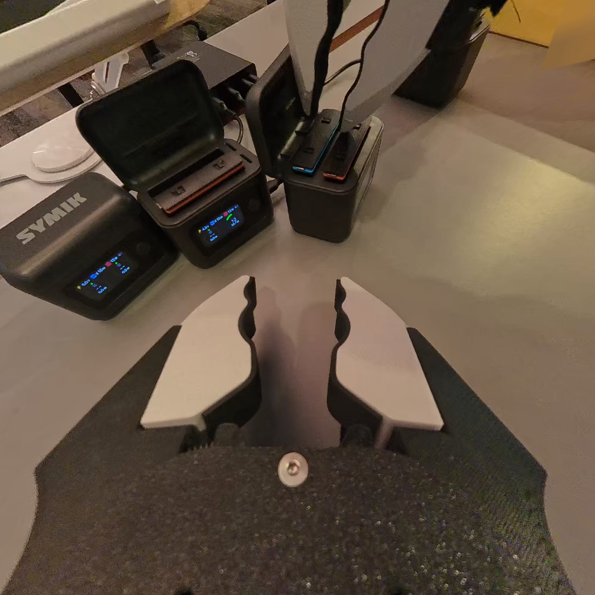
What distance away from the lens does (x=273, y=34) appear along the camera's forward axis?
13.46 inches

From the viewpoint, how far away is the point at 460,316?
0.157 metres

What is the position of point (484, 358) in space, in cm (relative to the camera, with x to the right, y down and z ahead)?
(10.9, 3.5, 14.5)

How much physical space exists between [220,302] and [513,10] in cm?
44.1

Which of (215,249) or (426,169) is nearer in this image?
(215,249)

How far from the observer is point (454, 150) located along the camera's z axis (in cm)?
21.9

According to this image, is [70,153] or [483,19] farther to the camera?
[70,153]

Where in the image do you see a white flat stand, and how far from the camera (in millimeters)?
[61, 154], 244 millimeters

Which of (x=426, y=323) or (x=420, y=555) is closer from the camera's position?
(x=420, y=555)

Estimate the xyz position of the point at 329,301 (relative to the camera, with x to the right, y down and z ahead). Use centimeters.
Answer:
(2.1, 0.3, 16.9)

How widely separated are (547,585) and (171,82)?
23.1cm

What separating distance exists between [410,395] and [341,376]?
0.019 m

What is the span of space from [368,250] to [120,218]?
15.8 cm

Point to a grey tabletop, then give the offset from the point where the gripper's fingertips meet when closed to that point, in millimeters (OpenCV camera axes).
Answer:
[467,257], offset (119, -18, 30)

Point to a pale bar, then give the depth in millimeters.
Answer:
(64,48), 133 millimeters

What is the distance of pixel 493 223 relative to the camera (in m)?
0.184

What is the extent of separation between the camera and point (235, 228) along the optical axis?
0.176 m

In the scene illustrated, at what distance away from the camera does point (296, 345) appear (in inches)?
6.21

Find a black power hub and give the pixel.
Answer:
(206, 61)

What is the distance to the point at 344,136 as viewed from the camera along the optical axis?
0.154 m

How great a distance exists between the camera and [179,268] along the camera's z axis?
19.0 centimetres
